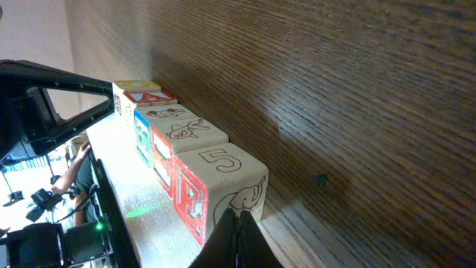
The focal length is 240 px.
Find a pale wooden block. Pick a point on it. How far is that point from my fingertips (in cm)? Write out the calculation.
Where the fingertips would meet: pixel (235, 222), depth ≈ 9.5 cm
Pale wooden block: pixel (181, 136), depth ≈ 11.7 cm
Forward = object depth − fingertip depth = 11.7 − 9.5 = 2.2 cm
Right of the fingertips ≈ -2.6 cm
Down from the fingertips ≈ -3.3 cm
Total distance = √(forward² + right² + down²) = √(2.2² + (-2.6)² + (-3.3)²) = 4.7 cm
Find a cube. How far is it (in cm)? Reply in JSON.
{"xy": [220, 176], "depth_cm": 9.3}
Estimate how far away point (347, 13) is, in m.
0.067
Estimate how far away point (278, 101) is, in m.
0.093
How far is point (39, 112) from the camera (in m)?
0.177
